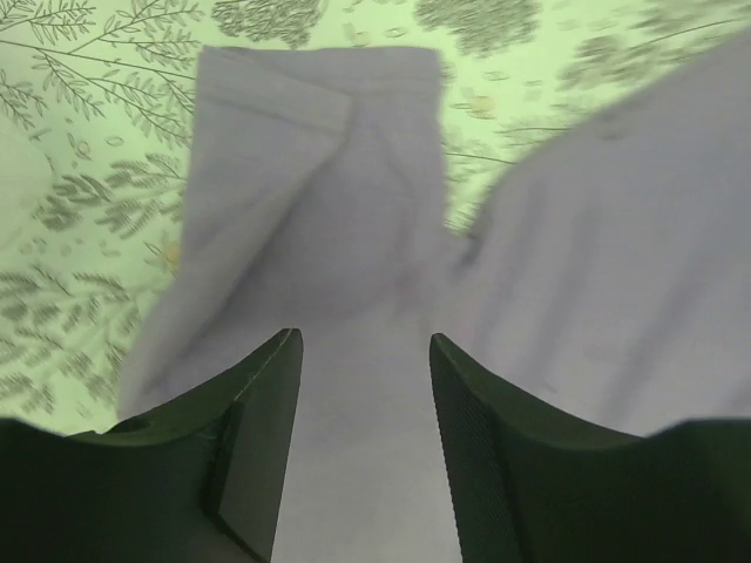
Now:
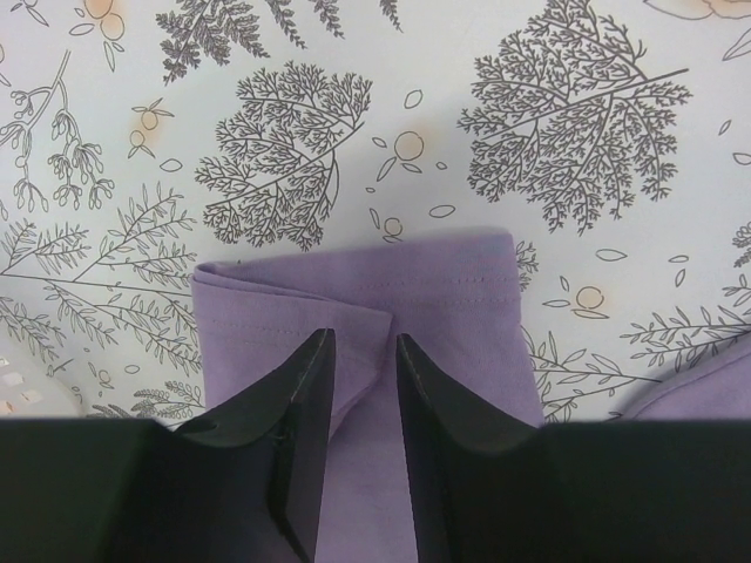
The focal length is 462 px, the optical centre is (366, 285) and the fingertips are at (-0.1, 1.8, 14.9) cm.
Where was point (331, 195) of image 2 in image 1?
[321, 8]
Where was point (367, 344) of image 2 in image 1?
[335, 117]
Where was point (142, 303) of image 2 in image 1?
[138, 80]
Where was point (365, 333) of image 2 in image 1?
[334, 110]
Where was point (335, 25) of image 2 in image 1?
out of view
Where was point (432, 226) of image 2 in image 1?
[388, 43]
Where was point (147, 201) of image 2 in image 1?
out of view
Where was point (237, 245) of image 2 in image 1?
[237, 39]
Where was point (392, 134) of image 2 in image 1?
out of view
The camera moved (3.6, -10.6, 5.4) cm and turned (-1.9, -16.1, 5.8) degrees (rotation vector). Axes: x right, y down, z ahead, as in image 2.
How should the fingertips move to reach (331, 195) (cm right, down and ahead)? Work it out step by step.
Same point in image 1: (321, 8)
Lens distortion: small
Corrected for the turn = (321, 8) rotated by (1.9, 16.1, -5.8) degrees = (423, -15)
Disparity in y = -15 - 195 = -210 px
Pixels from centre = -15 - 285 = -300 px
Depth = (focal length × move down - pixels from centre × move ahead) / disparity = (462 × (-10.6) - (-300) × 5.4) / (-210) = (-4897.2 - (-1620)) / (-210) = -3277.2 / (-210) = 15.6 cm
Right of the camera = (x - centre x) × depth / focal length = (331 - 366) × 15.6 / 462 = -1.2 cm
Down from the camera = (y - centre y) × depth / focal length = (195 - 285) × 15.6 / 462 = -3.0 cm
From the fingertips = (right, down, depth) - fingertips = (-1.2, -3.0, 15.6) - (-0.1, 1.8, 14.9) = (-1.1, -4.8, 0.7) cm
Between the fingers? no
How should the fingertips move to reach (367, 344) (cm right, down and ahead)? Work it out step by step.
Same point in image 1: (335, 117)
Lens distortion: small
Corrected for the turn = (335, 117) rotated by (1.9, 16.1, -5.8) degrees = (448, 94)
Disparity in y = 94 - 344 = -250 px
Pixels from centre = 94 - 285 = -191 px
Depth = (focal length × move down - pixels from centre × move ahead) / disparity = (462 × (-10.6) - (-191) × 5.4) / (-250) = (-4897.2 - (-1031.4)) / (-250) = -3865.8 / (-250) = 15.5 cm
Right of the camera = (x - centre x) × depth / focal length = (367 - 366) × 15.5 / 462 = 0.0 cm
Down from the camera = (y - centre y) × depth / focal length = (344 - 285) × 15.5 / 462 = 2.0 cm
From the fingertips = (right, down, depth) - fingertips = (0.0, 2.0, 15.5) - (-0.1, 1.8, 14.9) = (0.1, 0.2, 0.6) cm
Between the fingers? yes
